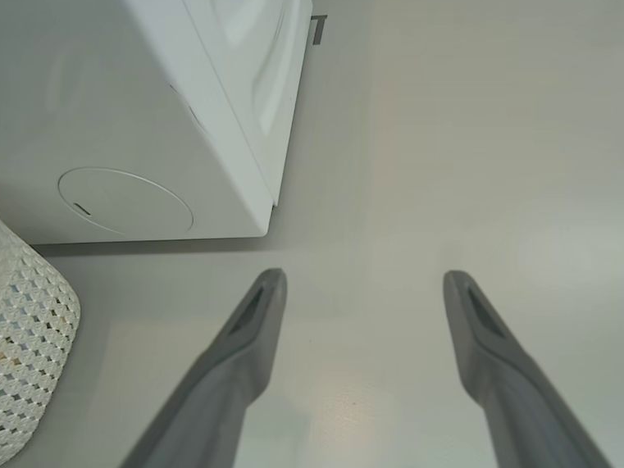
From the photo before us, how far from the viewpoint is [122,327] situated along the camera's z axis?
0.398 m

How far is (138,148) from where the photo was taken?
0.980 ft

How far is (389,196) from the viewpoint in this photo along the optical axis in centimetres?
42.8

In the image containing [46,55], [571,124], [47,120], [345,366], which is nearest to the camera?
[46,55]

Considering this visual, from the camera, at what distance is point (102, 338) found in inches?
15.61

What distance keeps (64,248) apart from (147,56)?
321 mm

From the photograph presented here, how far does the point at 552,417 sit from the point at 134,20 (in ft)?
0.808

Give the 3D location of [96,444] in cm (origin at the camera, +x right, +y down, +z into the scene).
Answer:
(-18.0, 17.6, 34.0)

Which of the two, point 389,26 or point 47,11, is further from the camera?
point 389,26

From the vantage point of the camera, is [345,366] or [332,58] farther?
[332,58]

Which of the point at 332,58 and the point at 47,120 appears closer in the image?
the point at 47,120

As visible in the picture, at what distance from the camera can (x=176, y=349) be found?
0.374 m

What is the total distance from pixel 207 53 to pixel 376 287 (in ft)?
0.773

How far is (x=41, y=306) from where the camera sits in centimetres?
34.5

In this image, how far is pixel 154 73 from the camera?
9.53 inches

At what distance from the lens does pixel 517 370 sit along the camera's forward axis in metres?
0.071

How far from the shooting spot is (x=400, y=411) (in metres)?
0.306

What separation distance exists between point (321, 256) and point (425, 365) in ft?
0.476

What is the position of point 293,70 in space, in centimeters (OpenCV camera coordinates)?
(-2.3, -20.4, 50.3)

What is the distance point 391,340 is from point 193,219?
0.208 metres

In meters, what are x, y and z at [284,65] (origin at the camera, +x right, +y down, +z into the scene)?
(-0.031, -0.194, 0.467)

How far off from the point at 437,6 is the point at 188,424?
2.325 feet

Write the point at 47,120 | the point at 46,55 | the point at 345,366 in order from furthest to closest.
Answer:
the point at 345,366
the point at 47,120
the point at 46,55
